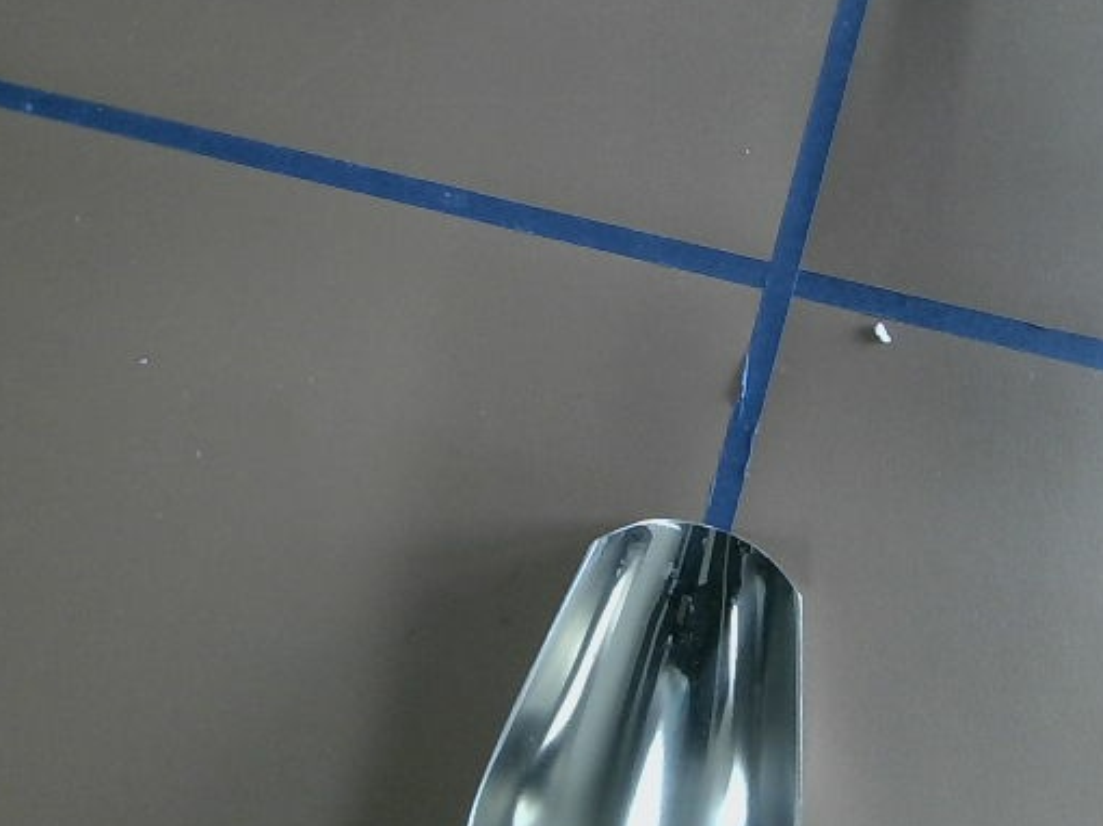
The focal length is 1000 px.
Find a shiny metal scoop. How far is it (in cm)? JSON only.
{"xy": [641, 790], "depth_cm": 31.0}
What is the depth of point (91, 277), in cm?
36.5
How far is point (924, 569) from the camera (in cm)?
33.6
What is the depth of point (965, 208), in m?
0.35
